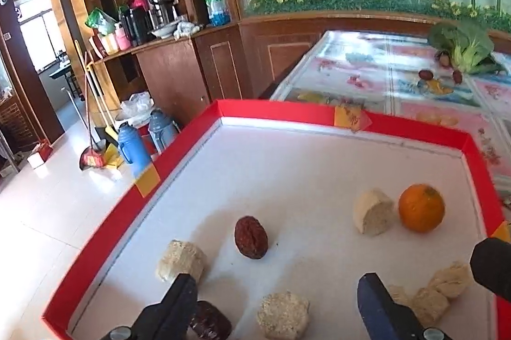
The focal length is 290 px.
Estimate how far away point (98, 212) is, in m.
1.451
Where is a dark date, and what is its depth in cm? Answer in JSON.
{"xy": [211, 321], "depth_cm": 12.7}
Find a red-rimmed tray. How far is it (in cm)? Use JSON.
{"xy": [108, 225], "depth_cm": 17.4}
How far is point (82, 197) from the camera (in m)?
1.589
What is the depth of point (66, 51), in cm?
142.6
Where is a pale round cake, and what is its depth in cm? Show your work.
Position in the image: (282, 316)
Edge pixels: (259, 308), (308, 326)
Span in pixels = √((308 − 259)² + (326 − 308)²) = 52 px
True span ≈ 2.7 cm
Distance from the camera = focal length × true span ÷ span in pixels = 290 × 2.7 ÷ 52 = 15.1 cm
